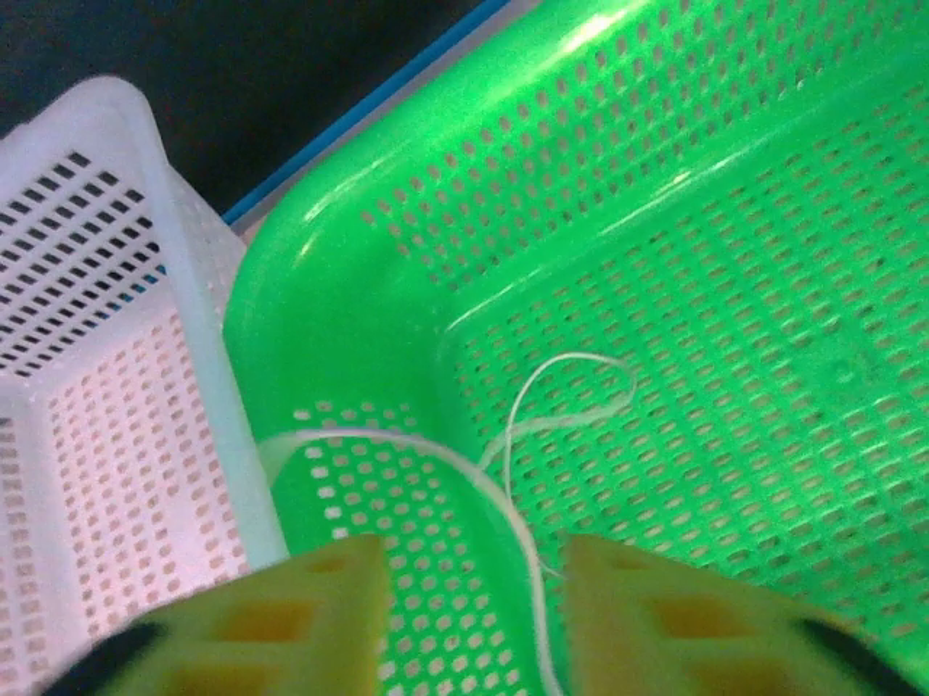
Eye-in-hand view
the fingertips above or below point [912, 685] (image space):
Above.
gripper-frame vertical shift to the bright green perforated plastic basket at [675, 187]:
3.0 cm up.
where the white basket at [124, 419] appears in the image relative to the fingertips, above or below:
Above.
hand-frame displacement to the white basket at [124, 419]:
20.5 cm left, 11.0 cm down and 21.2 cm forward.
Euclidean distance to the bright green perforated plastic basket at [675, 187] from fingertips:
19.4 cm.
